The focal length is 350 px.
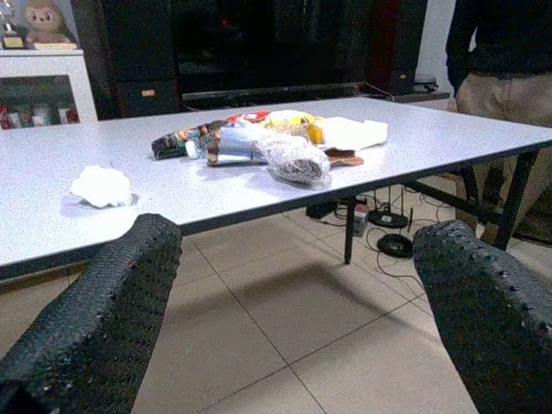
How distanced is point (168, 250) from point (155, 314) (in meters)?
0.017

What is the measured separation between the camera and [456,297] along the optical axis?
8.2 centimetres

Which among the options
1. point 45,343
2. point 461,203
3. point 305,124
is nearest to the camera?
point 45,343

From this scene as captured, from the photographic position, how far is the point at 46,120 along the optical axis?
1.298 meters

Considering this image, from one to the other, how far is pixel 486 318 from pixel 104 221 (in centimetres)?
39.5

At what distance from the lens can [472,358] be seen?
0.252 ft

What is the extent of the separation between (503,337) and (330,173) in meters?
0.465

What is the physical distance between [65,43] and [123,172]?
1018 mm

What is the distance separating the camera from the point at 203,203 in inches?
17.09

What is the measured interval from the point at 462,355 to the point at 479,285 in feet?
0.063

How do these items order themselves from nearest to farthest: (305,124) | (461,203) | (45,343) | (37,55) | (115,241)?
1. (45,343)
2. (115,241)
3. (305,124)
4. (461,203)
5. (37,55)

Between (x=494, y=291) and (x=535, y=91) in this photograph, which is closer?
(x=494, y=291)

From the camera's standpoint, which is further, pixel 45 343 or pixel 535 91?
pixel 535 91

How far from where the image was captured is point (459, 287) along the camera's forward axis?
8.1 centimetres

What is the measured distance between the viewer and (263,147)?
52.4 cm

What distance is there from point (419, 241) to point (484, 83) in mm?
1335

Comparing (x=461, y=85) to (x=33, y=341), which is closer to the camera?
(x=33, y=341)

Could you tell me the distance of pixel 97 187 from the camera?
41.7cm

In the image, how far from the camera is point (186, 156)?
2.030ft

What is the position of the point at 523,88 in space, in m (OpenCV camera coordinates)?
(0.797, -0.361, 1.119)

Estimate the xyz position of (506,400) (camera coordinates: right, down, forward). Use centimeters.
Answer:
(4.5, 3.8, 6.7)

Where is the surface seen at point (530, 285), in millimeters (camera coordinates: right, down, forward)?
(49, 16, 67)

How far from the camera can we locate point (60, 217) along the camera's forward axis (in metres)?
0.400
